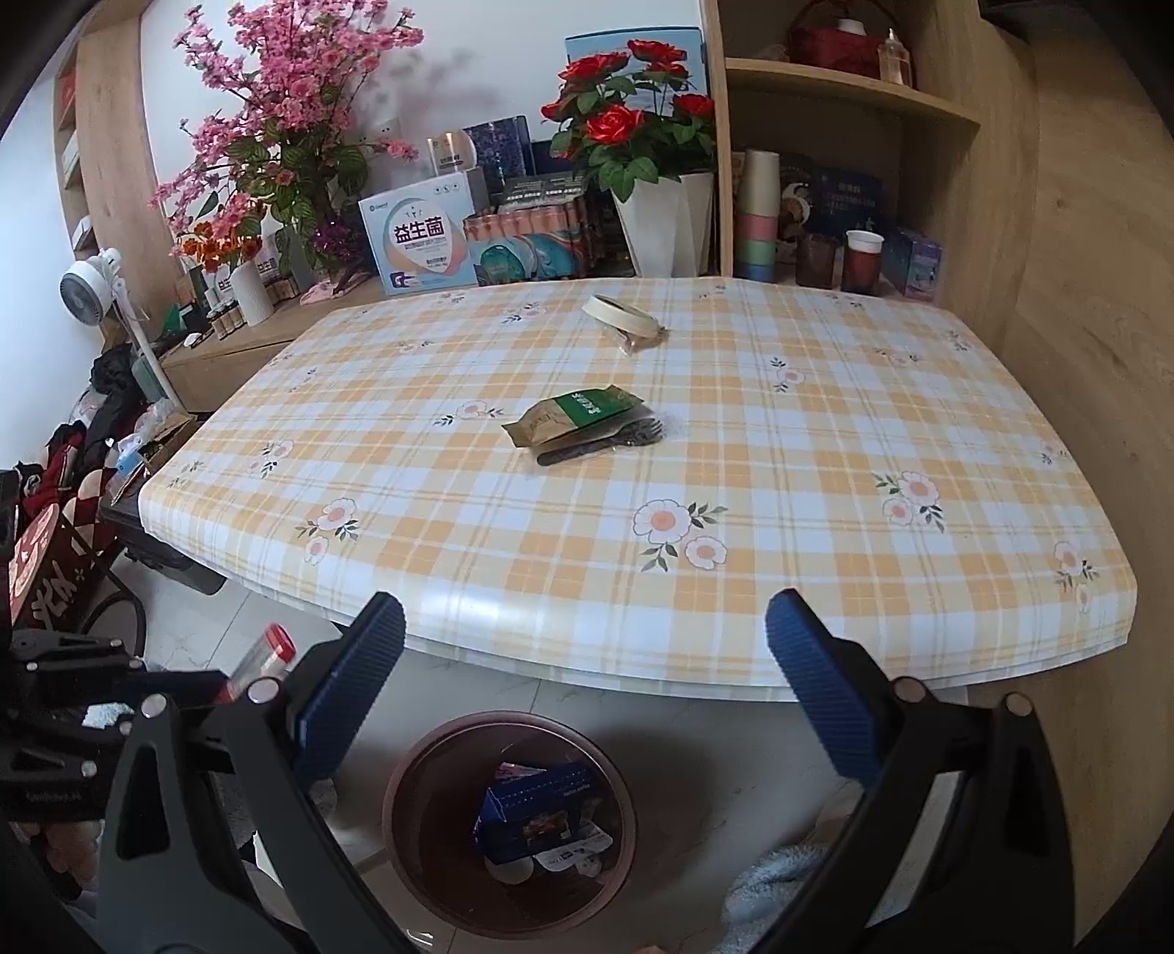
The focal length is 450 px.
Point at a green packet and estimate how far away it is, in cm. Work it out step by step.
Location: (560, 415)
Opposite edges: (509, 434), (625, 391)
Size in pixels = sqrt((625 - 509)^2 + (434 - 391)^2) = 124 px
Actual size: about 10.9 cm
Depth = focal length * actual size / size in pixels = 450 * 10.9 / 124 = 39.6 cm
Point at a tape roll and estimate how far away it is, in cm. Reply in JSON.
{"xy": [613, 312], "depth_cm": 45.2}
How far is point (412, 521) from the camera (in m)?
0.329
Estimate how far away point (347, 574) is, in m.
0.300
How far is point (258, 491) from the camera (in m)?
0.382
